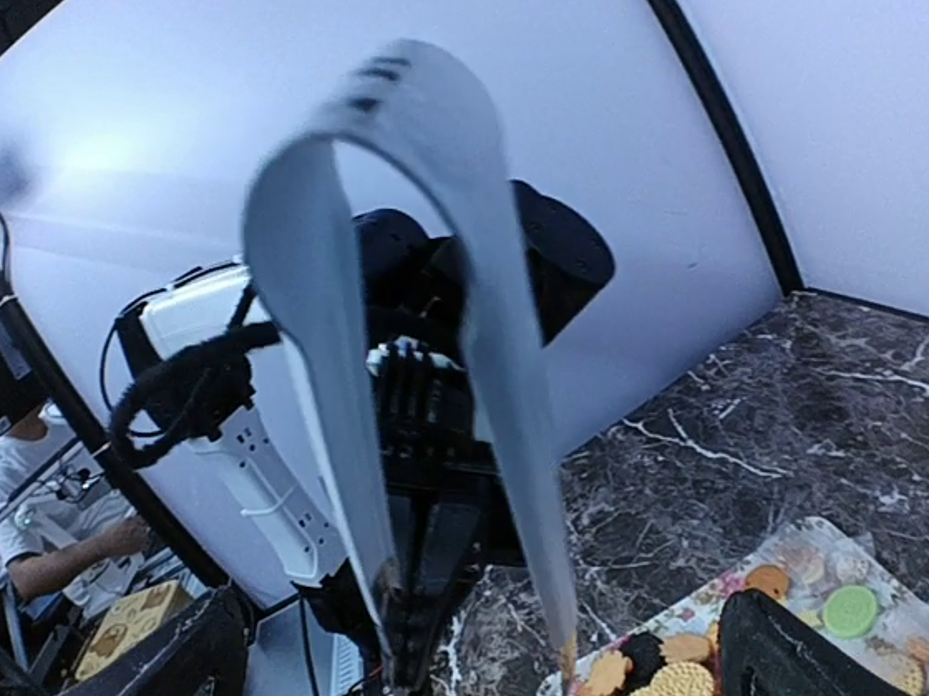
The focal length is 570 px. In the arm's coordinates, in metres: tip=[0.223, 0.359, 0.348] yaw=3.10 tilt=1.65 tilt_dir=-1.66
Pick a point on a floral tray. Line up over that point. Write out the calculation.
Floral tray: at (807, 541)
Going straight down, the gripper lands: below the image
Offset right in the image ≈ 0.138 m
Offset up in the image ≈ 0.260 m
Image right, in the arm's axes = (cos(yaw), sin(yaw)) = (cos(3.10), sin(3.10)) = (-0.999, 0.042)
Image up, in the arm's axes = (-sin(yaw), cos(yaw)) = (-0.042, -0.999)
Move = offset right × image right + offset up × image up = 0.138 × (-0.999, 0.042) + 0.260 × (-0.042, -0.999) = (-0.149, -0.254) m
New position = tip + move = (0.223, 0.359) + (-0.149, -0.254) = (0.074, 0.105) m
Distance to move = √((-0.149)² + (-0.254)²) = 0.294 m
Lined up to begin with (within 0.02 m)? 0.294 ≥ 0.02, so no
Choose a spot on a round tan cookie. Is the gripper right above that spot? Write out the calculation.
Round tan cookie: at (682, 647)
Going straight down, the gripper lands: below the image
Offset right in the image ≈ 0.005 m
Offset up in the image ≈ 0.211 m
Image right, in the arm's axes = (cos(yaw), sin(yaw)) = (cos(3.10), sin(3.10)) = (-0.999, 0.042)
Image up, in the arm's axes = (-sin(yaw), cos(yaw)) = (-0.042, -0.999)
Move = offset right × image right + offset up × image up = 0.005 × (-0.999, 0.042) + 0.211 × (-0.042, -0.999) = (-0.014, -0.211) m
New position = tip + move = (0.223, 0.359) + (-0.014, -0.211) = (0.209, 0.148) m
Distance to move = √((-0.014)² + (-0.211)²) = 0.211 m
Lined up (within 0.02 m)? 0.211 ≥ 0.02, so no
